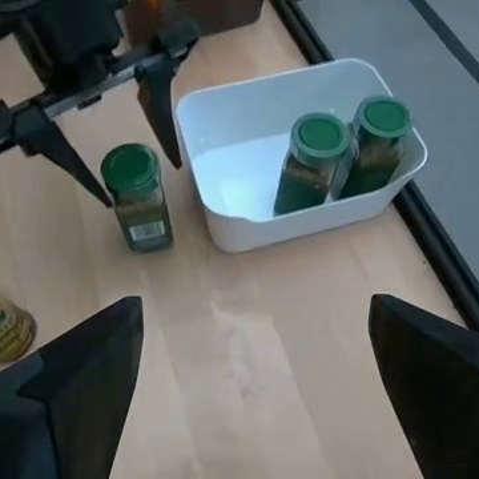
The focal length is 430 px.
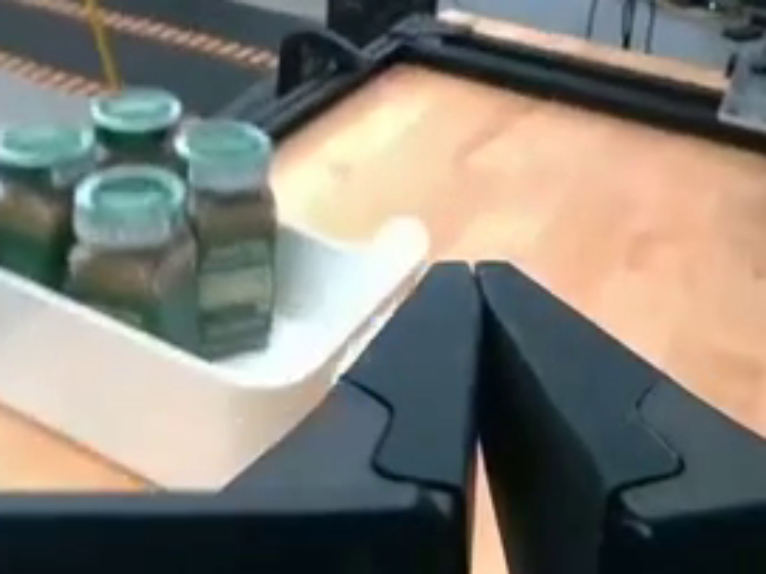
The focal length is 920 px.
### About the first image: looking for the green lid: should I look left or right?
right

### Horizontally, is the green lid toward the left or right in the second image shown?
left

